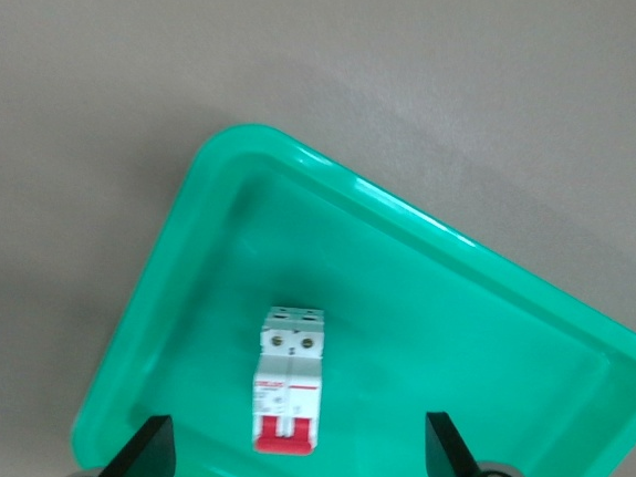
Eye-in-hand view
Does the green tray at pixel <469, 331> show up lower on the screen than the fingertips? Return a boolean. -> false
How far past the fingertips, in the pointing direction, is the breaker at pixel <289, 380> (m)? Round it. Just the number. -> 0.07
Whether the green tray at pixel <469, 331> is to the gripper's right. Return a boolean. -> true
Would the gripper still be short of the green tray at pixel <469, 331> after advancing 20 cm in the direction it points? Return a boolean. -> false
